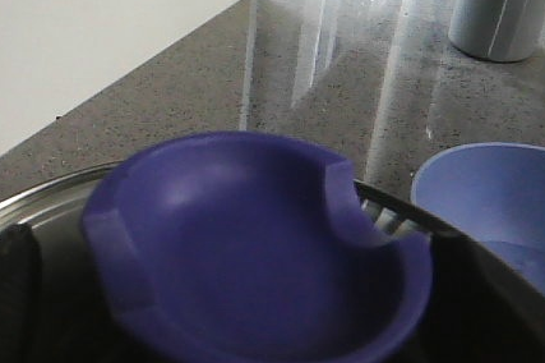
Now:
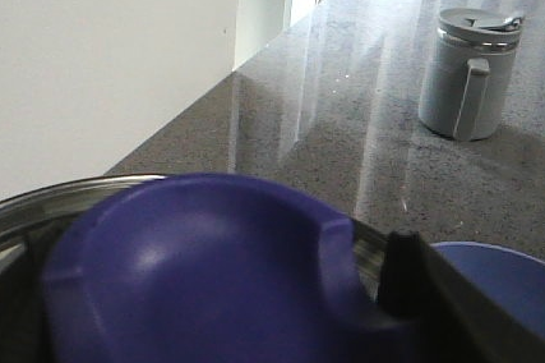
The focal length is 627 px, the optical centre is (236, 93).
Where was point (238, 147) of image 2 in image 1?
[255, 62]
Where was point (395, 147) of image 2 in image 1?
[423, 67]
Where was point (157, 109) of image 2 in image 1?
[170, 20]
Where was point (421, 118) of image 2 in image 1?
[452, 39]
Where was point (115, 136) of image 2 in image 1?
[125, 42]
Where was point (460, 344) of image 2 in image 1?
on the gripper
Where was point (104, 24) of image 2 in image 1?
out of view
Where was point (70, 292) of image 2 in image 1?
on the gripper
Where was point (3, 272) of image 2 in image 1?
on the gripper
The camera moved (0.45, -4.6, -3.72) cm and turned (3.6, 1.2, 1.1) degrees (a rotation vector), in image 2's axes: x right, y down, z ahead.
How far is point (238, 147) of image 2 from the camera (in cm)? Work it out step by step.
Same point in image 1: (255, 62)
Lens distortion: small
Corrected for the turn = (255, 62) rotated by (-3.6, -1.2, -1.1) degrees = (242, 101)
Shift in y = 101 - 147 = -46 px
Pixels from centre = 101 - 93 = 8 px
Depth = (focal length * move down - pixels from centre * move ahead) / shift = (627 * (-4.6) - 8 * (-3.72)) / (-46) = (-2884.2 - (-29.76)) / (-46) = -2854.44 / (-46) = 62.1 cm
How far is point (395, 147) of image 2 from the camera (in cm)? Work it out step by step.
Same point in image 1: (423, 67)
Lens distortion: small
Corrected for the turn = (423, 67) rotated by (-3.6, -1.2, -1.1) degrees = (408, 103)
Shift in y = 103 - 147 = -44 px
Pixels from centre = 103 - 93 = 10 px
Depth = (focal length * move down - pixels from centre * move ahead) / shift = (627 * (-4.6) - 10 * (-3.72)) / (-44) = (-2884.2 - (-37.2)) / (-44) = -2847 / (-44) = 64.7 cm
